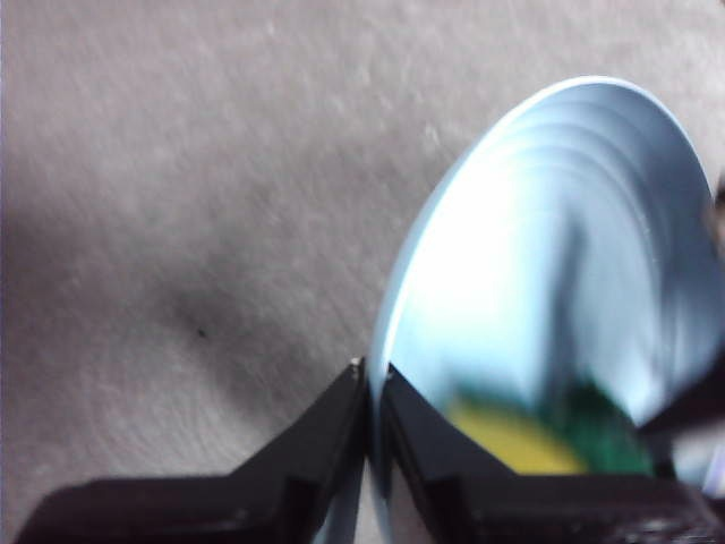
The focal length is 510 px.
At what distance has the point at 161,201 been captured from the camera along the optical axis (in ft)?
0.923

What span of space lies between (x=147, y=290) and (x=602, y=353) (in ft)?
0.702

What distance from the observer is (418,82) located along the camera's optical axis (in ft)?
1.338

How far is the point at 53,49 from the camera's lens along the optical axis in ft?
0.951

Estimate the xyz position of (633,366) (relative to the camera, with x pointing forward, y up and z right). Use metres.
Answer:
(0.199, -0.036, 0.101)

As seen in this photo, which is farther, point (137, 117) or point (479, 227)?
point (137, 117)

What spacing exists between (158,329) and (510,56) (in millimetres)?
379

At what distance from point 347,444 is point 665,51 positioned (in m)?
0.608

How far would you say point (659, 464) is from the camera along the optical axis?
0.181m

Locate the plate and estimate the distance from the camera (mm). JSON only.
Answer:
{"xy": [545, 285], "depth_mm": 176}

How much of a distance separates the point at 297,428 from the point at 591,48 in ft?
1.732

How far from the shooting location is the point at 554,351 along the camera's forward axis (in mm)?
179

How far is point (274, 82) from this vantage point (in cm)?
34.7

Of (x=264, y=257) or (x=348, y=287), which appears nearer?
(x=264, y=257)

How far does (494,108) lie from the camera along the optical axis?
434 millimetres

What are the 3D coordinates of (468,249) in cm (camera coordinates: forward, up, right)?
(15.2, 0.7, 2.9)

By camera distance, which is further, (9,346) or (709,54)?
(709,54)

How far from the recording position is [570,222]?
0.180m
